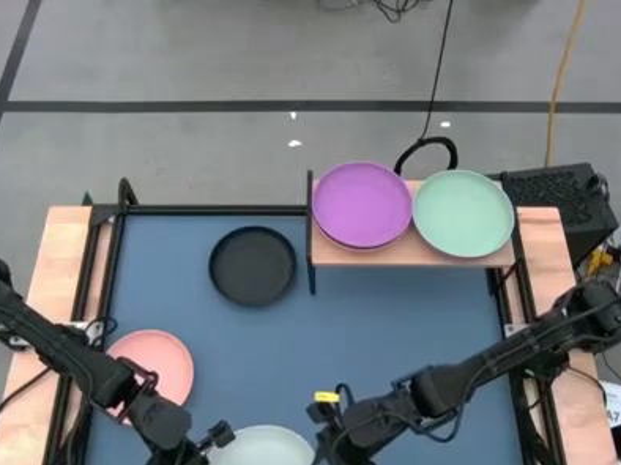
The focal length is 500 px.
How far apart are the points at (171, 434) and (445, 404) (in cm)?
37.5
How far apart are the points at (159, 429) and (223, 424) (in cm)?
14.6
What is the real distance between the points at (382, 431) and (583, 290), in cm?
33.6
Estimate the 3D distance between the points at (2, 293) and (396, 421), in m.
0.548
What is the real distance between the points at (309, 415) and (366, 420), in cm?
14.0
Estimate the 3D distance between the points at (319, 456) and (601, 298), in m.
0.462
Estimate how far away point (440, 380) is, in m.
0.698
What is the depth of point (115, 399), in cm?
71.4
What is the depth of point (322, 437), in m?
0.779
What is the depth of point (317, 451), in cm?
78.9
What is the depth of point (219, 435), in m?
0.770
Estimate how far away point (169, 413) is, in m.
0.674
